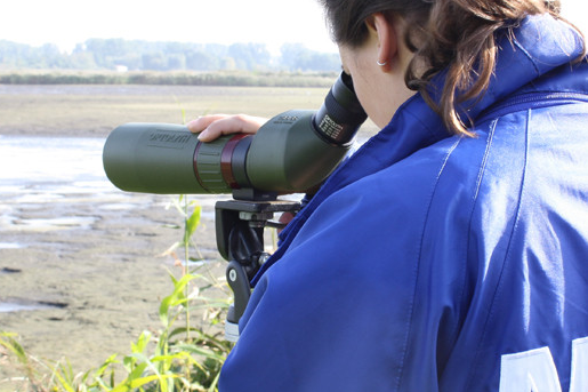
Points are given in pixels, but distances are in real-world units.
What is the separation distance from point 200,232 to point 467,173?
732 cm

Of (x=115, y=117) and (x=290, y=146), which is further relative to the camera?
(x=115, y=117)

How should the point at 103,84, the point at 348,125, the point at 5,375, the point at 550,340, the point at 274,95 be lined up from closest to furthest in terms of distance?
the point at 550,340 → the point at 348,125 → the point at 5,375 → the point at 274,95 → the point at 103,84

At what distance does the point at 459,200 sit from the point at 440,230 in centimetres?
4

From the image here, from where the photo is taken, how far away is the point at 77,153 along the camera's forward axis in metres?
13.8

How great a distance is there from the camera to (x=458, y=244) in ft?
2.92

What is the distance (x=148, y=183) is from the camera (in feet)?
6.92

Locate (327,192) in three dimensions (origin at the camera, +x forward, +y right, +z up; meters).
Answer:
(1.07, 0.04, 0.00)

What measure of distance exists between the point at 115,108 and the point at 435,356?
75.7 feet

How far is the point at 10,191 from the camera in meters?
9.92

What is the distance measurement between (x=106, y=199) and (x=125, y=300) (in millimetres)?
3789

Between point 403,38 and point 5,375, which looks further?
point 5,375

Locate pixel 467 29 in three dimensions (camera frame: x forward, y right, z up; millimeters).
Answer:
(1070, 212, 204)

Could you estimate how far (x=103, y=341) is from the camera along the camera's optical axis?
5.20 m

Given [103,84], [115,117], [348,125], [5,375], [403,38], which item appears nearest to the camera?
[403,38]

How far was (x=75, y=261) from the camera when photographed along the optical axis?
696 cm

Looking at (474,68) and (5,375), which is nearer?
(474,68)

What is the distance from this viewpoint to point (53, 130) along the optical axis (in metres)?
17.3

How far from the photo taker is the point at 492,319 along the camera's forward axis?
0.90m

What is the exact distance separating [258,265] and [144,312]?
3.92 m

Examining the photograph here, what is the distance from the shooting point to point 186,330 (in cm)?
386

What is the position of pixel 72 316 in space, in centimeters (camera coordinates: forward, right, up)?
(566, -142, -77)

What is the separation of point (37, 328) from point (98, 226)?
2.94m
